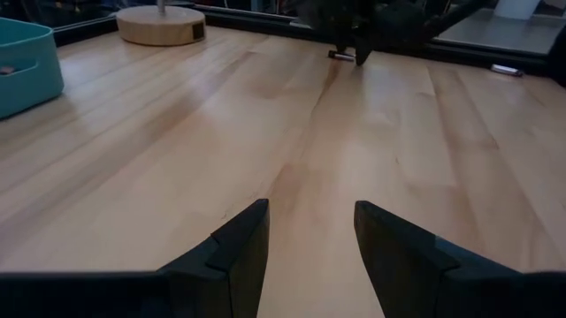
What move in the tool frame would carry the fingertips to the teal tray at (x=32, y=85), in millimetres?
Left by 243 millimetres, up by 33 millimetres, forward by 172 millimetres.
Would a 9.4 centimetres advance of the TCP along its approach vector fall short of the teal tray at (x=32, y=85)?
Yes.
